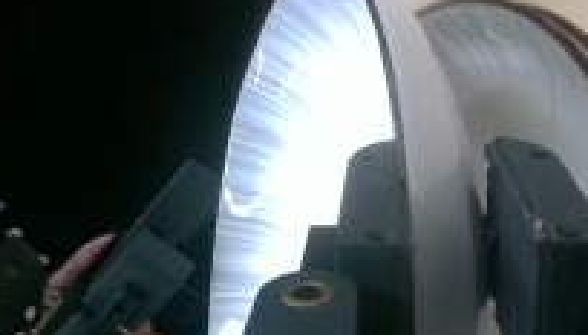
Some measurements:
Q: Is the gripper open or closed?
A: It's hard to tell from this view.
Q: depth from camera for the spot at 413,131
Measure in cm.
A: 9.0 centimetres
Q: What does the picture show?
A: A shiny, round, metallic-looking object with a bright glare is seen close up beside dark gripper parts, with a dark background on the left and part of a hand at the lower left.
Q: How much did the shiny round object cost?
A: Can't tell from the photo.
